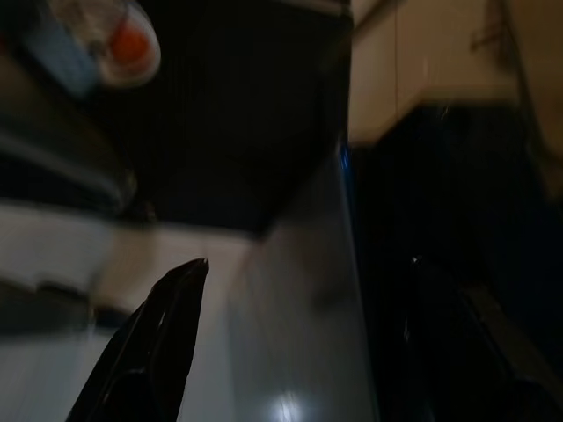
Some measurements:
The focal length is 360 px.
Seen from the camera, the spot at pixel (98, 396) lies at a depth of 6.3 centimetres.
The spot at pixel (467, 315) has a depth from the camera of 7.7 centimetres.
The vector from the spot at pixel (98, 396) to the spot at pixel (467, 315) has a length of 7.5 centimetres.
